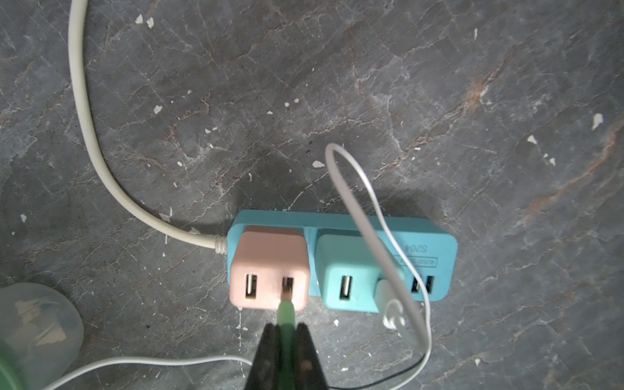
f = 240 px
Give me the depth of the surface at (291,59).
roughly 170 millimeters
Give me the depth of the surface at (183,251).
roughly 190 millimeters
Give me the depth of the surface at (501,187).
roughly 207 millimeters
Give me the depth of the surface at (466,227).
roughly 211 millimeters
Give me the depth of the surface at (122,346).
roughly 201 millimeters
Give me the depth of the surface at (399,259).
roughly 176 millimeters
